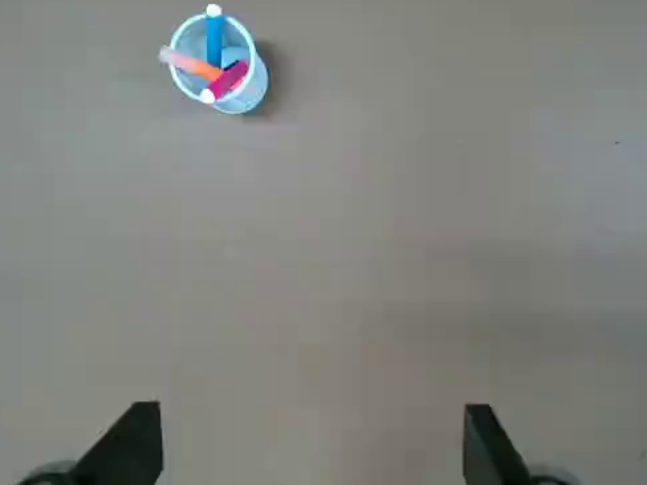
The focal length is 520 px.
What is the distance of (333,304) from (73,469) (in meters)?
0.532

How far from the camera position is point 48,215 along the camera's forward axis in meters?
0.647

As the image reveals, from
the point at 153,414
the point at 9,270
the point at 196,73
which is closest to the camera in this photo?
the point at 153,414

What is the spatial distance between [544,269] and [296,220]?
1.013 ft

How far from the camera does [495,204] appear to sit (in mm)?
615

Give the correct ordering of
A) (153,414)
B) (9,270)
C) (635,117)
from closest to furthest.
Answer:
(153,414), (635,117), (9,270)

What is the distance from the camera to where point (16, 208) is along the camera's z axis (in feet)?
2.128

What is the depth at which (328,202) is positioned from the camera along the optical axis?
62.3 cm

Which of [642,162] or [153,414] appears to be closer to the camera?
[153,414]

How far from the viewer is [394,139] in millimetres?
610

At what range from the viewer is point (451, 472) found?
2.124 ft

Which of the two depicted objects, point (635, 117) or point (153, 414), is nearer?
point (153, 414)

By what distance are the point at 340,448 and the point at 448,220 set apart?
12.60 inches

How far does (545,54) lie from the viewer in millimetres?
595

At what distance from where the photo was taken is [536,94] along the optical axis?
60.2 cm

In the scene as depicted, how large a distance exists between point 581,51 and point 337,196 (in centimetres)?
33.5

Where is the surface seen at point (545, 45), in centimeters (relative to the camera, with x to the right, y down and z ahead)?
(26.2, -23.2, 59.4)

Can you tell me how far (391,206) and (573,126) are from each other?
237 mm

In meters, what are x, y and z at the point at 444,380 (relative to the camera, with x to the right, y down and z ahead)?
(0.152, 0.174, 0.639)

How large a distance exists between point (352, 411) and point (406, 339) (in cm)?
11.5

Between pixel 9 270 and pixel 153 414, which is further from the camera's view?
pixel 9 270

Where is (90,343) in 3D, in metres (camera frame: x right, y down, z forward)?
(-0.295, 0.129, 0.660)

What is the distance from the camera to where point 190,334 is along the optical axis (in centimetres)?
65.1
